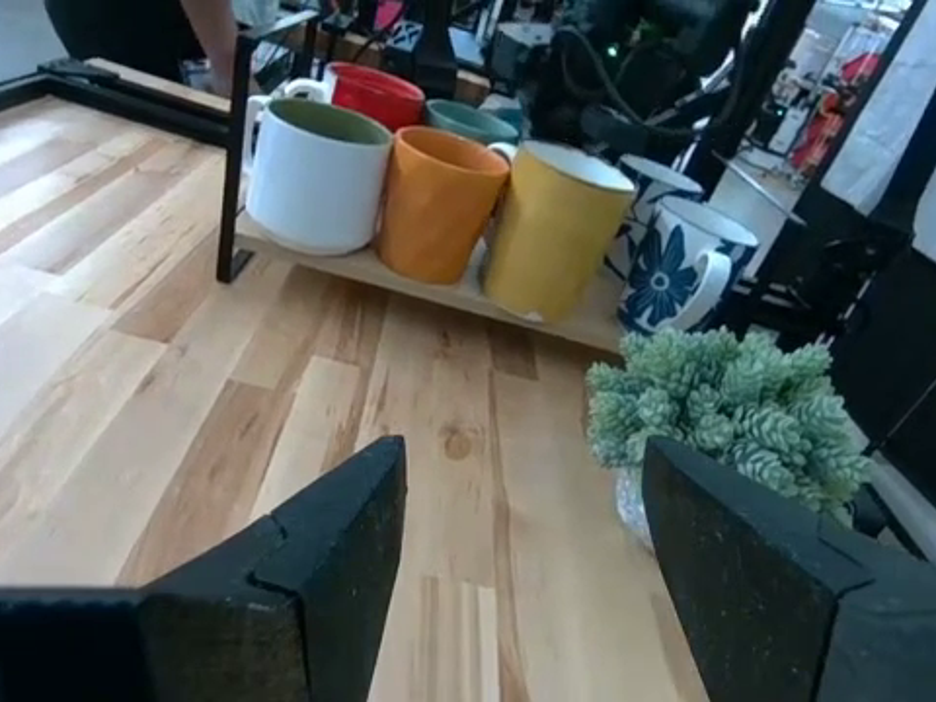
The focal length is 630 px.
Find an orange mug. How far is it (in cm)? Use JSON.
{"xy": [447, 174], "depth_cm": 44.3}
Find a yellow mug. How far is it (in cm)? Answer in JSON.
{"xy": [570, 192], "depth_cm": 45.1}
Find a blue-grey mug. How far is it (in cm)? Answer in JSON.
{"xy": [695, 252], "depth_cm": 47.5}
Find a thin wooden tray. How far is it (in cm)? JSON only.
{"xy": [591, 328], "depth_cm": 52.9}
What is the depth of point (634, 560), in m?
0.385
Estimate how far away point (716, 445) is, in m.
0.321
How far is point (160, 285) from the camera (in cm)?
46.4
